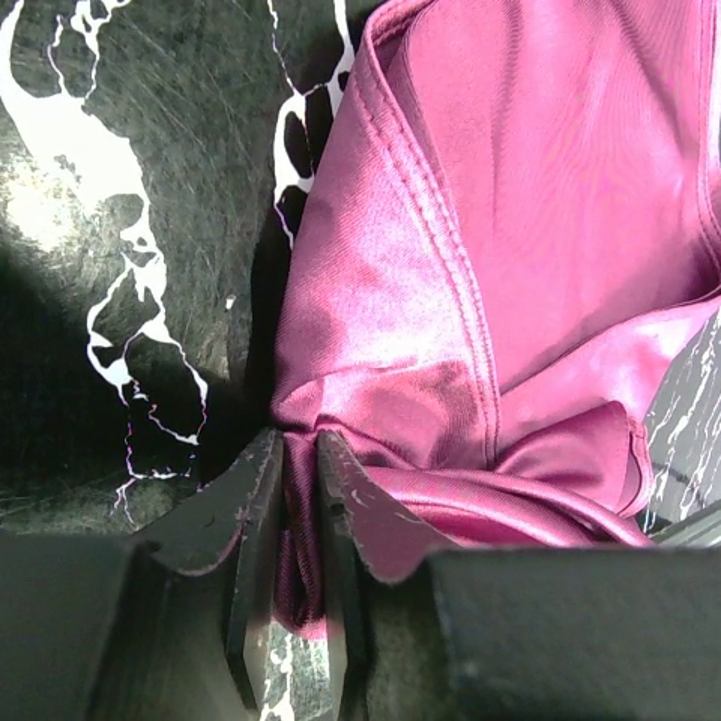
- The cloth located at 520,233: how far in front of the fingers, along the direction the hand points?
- 7 cm
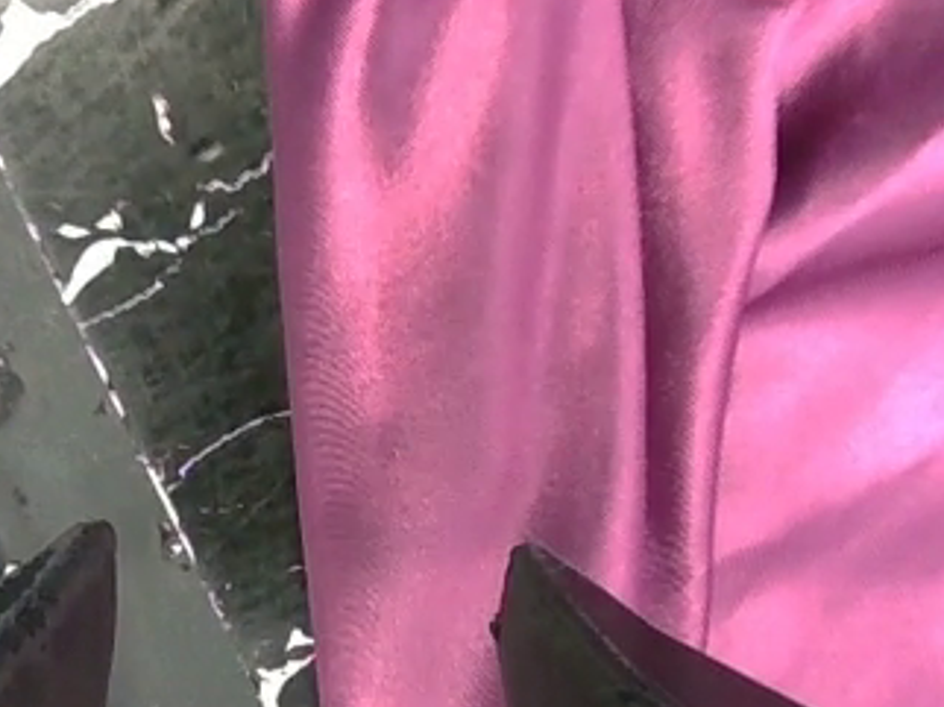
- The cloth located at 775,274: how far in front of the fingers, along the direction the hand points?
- 5 cm
